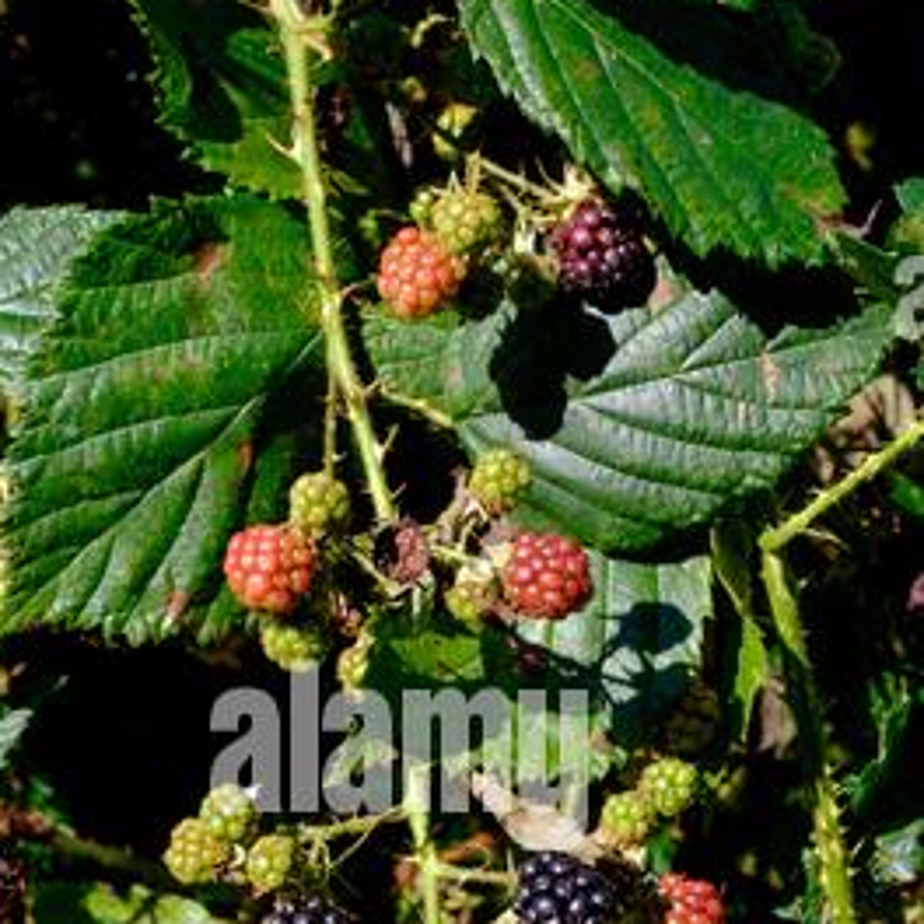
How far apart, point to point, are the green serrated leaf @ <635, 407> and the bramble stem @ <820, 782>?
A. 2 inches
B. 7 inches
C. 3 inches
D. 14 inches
C

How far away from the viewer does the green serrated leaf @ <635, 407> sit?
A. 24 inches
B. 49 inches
A

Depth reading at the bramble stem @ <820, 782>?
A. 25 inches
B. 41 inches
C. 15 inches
A

